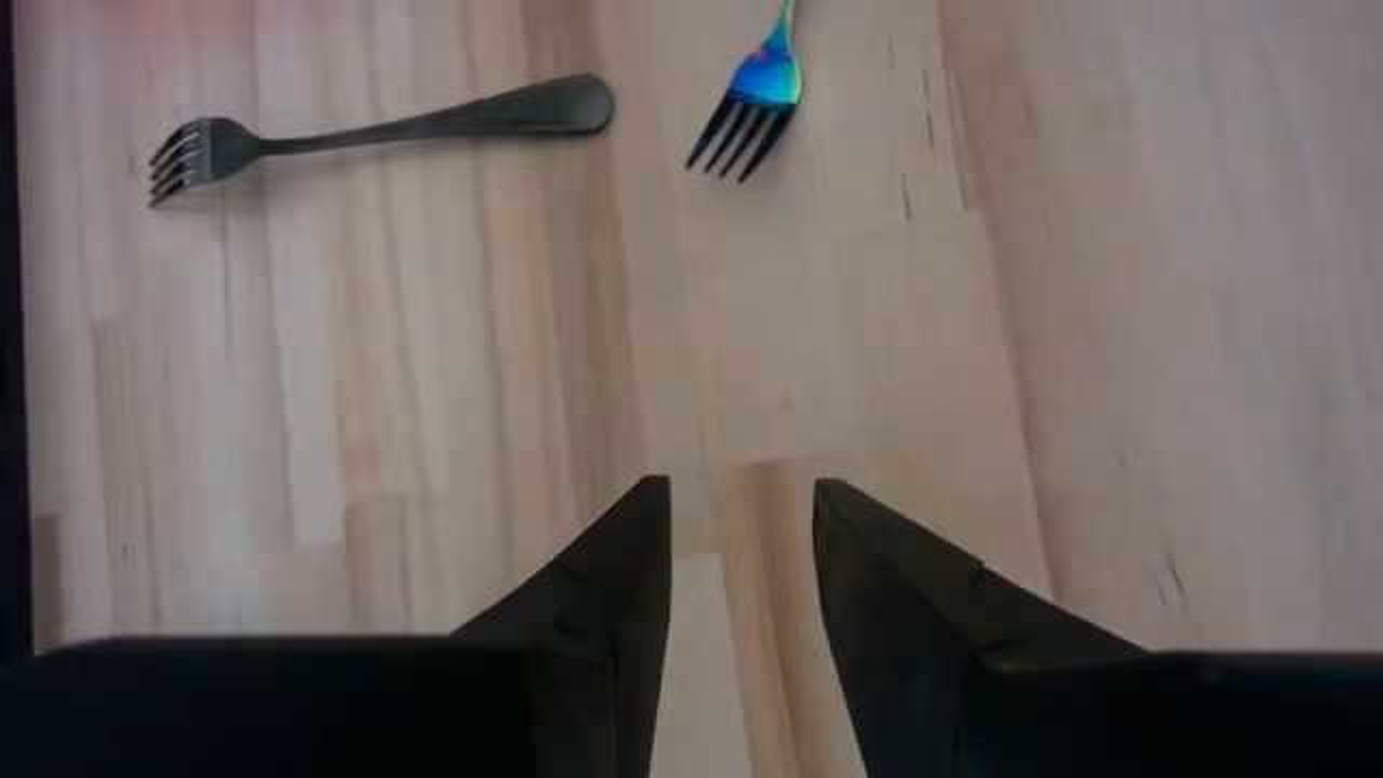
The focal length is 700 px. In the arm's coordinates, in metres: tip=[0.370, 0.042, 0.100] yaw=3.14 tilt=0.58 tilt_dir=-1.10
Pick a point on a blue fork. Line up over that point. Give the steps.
Blue fork: pixel (753, 98)
Where the gripper would land: (832, 512)
Error right in the picture ≈ -0.019 m
Error up in the picture ≈ 0.130 m
Picture right, in the arm's axes = (cos(yaw), sin(yaw)) = (cos(3.14), sin(3.14)) = (-1.000, 0.002)
Picture up, in the arm's axes = (-sin(yaw), cos(yaw)) = (-0.002, -1.000)
Move = error right × picture right + error up × picture up = -0.019 × (-1.000, 0.002) + 0.130 × (-0.002, -1.000) = (0.019, -0.130) m
Target = tip + move = (0.370, 0.042) + (0.019, -0.130) = (0.389, -0.088) m
Length of the move = √(0.019² + (-0.130)²) = 0.131 m
Lined up before moving (within 0.02 m)? 0.131 ≥ 0.02, so no
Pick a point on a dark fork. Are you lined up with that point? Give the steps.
Dark fork: pixel (370, 132)
Where the gripper would land: (832, 512)
Error right in the picture ≈ -0.163 m
Error up in the picture ≈ 0.140 m
Picture right, in the arm's axes = (cos(yaw), sin(yaw)) = (cos(3.14), sin(3.14)) = (-1.000, 0.002)
Picture up, in the arm's axes = (-sin(yaw), cos(yaw)) = (-0.002, -1.000)
Move = error right × picture right + error up × picture up = -0.163 × (-1.000, 0.002) + 0.140 × (-0.002, -1.000) = (0.163, -0.140) m
Target = tip + move = (0.370, 0.042) + (0.163, -0.140) = (0.533, -0.098) m
Length of the move = √(0.163² + (-0.140)²) = 0.215 m
Lined up (within 0.02 m)? 0.215 ≥ 0.02, so no
